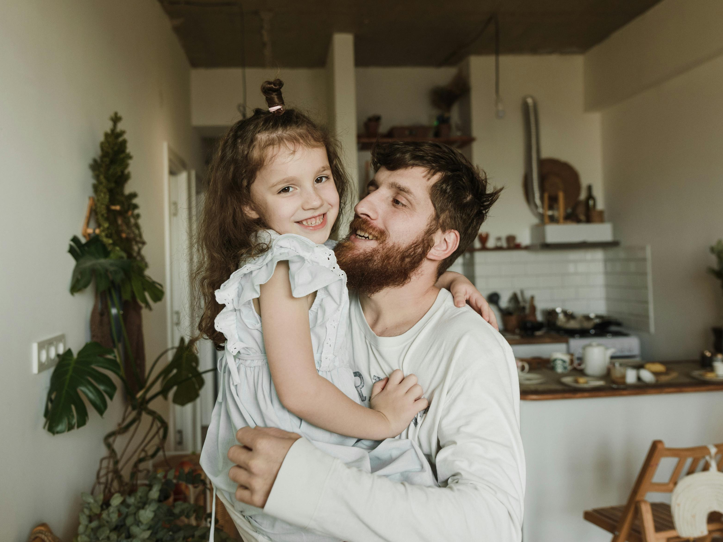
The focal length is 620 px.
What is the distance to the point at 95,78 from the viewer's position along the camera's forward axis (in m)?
2.62

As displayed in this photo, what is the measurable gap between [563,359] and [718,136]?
1767 millimetres

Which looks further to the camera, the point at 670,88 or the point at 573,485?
the point at 670,88

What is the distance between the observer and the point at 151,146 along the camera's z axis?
3.64 metres

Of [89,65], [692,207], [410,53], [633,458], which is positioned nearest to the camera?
[89,65]

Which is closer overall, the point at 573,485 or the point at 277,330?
the point at 277,330

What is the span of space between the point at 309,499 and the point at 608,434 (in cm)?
244

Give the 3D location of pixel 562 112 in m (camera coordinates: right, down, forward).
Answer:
(1.77, -1.39, 5.40)

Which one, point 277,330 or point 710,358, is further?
point 710,358

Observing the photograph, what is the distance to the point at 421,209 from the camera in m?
1.41

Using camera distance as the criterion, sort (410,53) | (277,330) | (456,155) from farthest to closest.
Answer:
(410,53) → (456,155) → (277,330)

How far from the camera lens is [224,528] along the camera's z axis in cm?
237

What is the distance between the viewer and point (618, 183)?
202 inches

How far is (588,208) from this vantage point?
5233mm

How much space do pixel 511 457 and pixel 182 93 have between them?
4453 millimetres

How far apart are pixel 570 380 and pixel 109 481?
2190mm

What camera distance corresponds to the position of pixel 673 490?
2.26 meters

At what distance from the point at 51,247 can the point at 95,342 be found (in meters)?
0.35

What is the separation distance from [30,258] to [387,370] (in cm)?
121

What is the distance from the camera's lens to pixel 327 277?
1083mm

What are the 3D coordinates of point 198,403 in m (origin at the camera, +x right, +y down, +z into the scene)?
(-1.38, 1.11, 5.21)

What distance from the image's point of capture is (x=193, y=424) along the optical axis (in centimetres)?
502

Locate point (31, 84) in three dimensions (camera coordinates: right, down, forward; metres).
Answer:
(-1.02, -0.58, 1.92)
